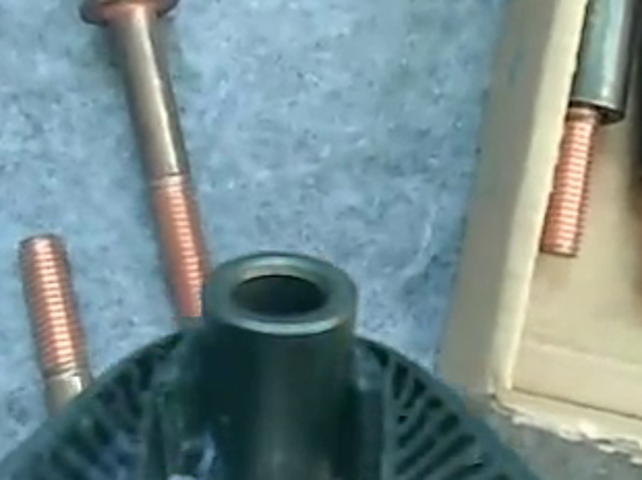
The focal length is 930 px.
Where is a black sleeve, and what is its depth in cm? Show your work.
Position in the image: (278, 402)
Endpoints: (203, 408), (357, 408)
Size in the image = 357 - 203 = 154 px
Physical size ≈ 1.9 cm
Depth = focal length * physical size / size in the image = 930 * 1.9 / 154 = 11.5 cm
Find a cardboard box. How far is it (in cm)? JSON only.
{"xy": [549, 81], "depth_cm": 15.2}
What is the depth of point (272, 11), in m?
0.206
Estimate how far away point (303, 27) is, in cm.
20.6
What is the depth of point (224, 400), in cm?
11.2
